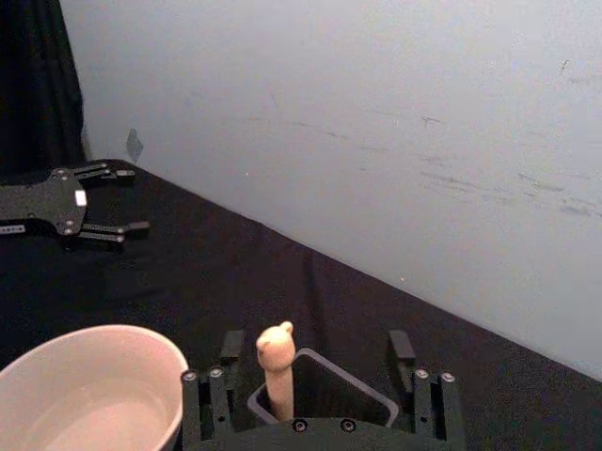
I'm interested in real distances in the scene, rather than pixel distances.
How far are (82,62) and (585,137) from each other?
3.062 feet

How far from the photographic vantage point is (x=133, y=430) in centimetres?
28.1

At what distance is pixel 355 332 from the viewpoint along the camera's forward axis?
416 mm

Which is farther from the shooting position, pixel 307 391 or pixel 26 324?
pixel 26 324

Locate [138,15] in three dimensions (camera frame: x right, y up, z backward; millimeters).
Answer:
(-282, 372, -648)

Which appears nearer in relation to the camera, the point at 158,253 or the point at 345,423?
the point at 345,423

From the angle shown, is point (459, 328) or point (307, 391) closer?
point (307, 391)

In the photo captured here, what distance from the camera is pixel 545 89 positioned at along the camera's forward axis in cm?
33.3

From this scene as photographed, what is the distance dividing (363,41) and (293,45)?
103 mm

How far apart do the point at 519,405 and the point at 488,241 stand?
0.540 feet

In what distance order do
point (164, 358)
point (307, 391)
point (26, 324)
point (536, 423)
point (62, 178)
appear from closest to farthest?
point (307, 391) → point (164, 358) → point (536, 423) → point (62, 178) → point (26, 324)

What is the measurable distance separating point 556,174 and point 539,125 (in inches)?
1.95

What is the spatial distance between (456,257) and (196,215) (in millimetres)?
413

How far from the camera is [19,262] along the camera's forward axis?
1.583 ft

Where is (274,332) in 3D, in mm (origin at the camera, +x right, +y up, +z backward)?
(-12, -51, -178)

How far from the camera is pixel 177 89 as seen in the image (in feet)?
2.137

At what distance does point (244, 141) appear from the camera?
0.594 m

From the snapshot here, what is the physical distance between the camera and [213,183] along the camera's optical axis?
67.9 centimetres

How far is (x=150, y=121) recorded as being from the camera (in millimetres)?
735

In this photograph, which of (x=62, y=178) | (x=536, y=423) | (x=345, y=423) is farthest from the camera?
(x=62, y=178)

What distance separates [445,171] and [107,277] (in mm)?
431

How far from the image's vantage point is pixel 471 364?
0.386 meters

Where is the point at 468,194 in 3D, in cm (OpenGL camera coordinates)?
(18.7, 3.4, -40.6)
